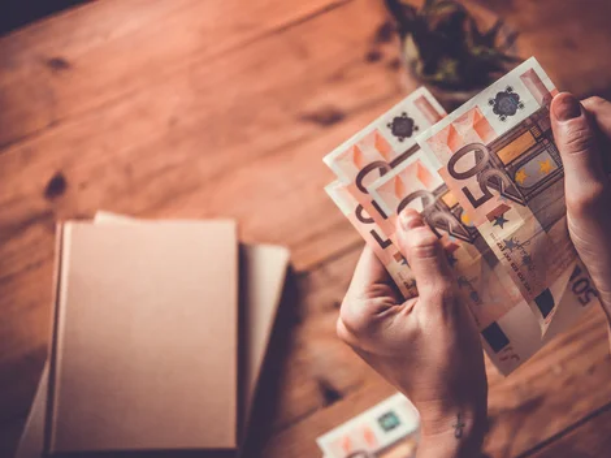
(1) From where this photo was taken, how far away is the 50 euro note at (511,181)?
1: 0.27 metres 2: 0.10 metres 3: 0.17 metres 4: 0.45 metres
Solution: 4: 0.45 metres
